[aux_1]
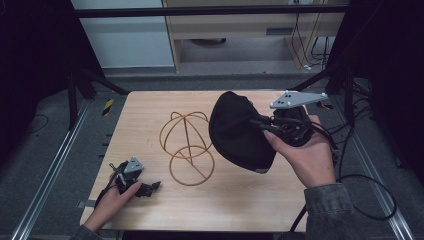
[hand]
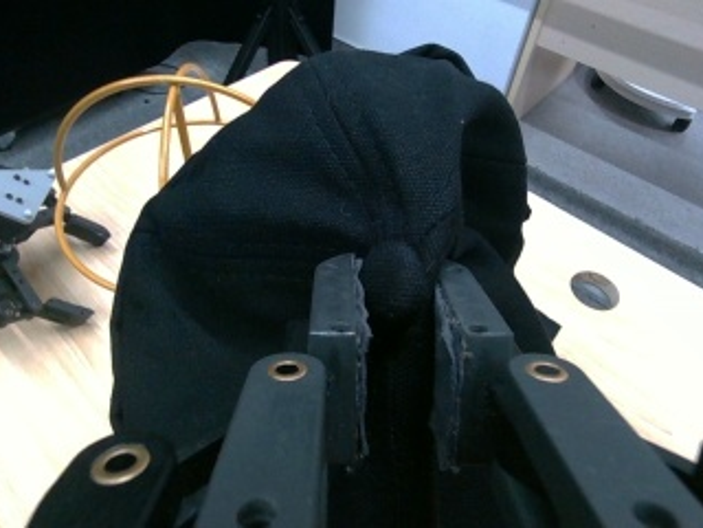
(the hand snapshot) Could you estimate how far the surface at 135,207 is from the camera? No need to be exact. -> approx. 53 cm
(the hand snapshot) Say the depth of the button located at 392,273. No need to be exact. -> approx. 10 cm
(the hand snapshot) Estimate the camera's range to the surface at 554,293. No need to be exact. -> approx. 49 cm
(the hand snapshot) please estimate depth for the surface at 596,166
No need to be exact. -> approx. 159 cm
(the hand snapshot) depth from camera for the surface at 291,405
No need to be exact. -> approx. 6 cm
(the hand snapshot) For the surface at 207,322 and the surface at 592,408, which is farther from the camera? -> the surface at 207,322
